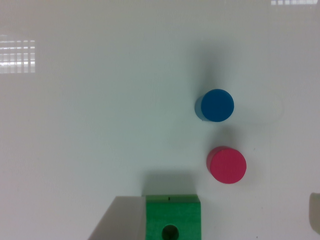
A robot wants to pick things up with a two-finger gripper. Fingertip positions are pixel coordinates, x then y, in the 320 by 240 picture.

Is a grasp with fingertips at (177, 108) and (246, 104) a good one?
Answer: Yes

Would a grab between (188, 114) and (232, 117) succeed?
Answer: Yes

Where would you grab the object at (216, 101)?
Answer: [[210, 79], [212, 132]]

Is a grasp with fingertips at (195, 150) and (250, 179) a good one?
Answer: Yes

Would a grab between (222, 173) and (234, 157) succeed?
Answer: No

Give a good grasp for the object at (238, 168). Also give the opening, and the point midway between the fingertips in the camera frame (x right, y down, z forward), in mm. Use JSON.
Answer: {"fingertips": [[205, 182], [243, 142]], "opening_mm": 58, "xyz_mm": [66, 45, 318]}

